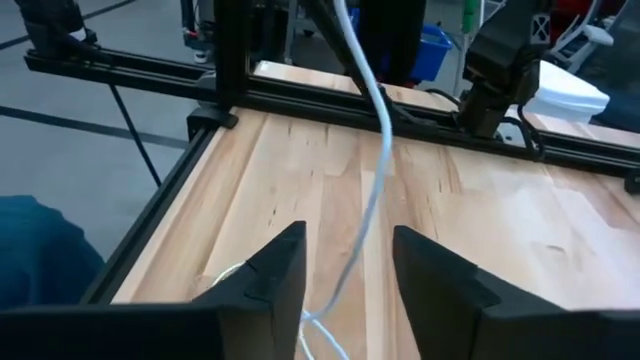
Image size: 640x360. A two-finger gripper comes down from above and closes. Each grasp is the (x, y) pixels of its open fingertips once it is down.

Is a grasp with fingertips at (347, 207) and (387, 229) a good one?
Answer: Yes

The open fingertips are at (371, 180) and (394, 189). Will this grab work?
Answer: No

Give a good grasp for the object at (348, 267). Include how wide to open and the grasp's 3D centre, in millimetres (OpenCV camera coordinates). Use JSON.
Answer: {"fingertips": [[347, 228], [375, 240]], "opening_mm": 28, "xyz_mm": [38, 50, 306]}

